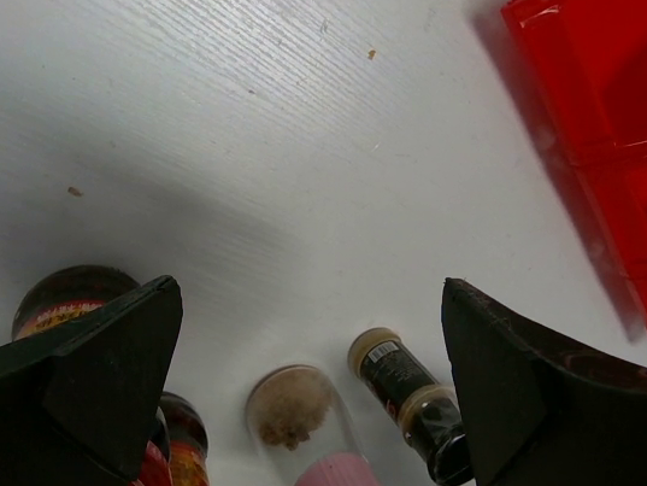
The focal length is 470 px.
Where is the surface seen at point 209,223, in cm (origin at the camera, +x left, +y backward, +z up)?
(6.4, -26.3, 1.1)

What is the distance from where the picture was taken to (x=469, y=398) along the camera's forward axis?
0.120 m

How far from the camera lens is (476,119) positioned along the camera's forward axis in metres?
0.303

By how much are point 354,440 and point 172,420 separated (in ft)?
0.343

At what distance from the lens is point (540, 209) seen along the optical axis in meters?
0.350

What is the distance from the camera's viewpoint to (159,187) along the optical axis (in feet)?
0.810

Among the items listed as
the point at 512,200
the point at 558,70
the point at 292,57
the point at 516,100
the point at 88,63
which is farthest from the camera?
the point at 512,200

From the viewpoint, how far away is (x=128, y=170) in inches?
9.38

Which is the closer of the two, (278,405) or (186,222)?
(186,222)

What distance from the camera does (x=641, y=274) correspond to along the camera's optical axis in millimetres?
362

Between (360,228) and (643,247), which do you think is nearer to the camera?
(360,228)

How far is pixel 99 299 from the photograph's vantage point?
21.7 cm

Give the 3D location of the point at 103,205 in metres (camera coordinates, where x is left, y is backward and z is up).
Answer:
(0.112, -0.240, 0.019)

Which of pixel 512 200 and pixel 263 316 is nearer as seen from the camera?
pixel 263 316

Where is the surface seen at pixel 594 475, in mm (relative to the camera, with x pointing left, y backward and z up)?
(-38, -65, -32)

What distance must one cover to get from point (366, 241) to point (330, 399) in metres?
0.103

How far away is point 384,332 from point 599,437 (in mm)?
270

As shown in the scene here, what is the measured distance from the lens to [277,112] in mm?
255

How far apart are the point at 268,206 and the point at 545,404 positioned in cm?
21.2

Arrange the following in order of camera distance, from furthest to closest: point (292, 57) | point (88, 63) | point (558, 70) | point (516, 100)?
point (516, 100), point (558, 70), point (292, 57), point (88, 63)

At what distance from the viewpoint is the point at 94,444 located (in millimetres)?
97

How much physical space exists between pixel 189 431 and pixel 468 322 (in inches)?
8.19

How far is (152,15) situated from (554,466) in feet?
0.766
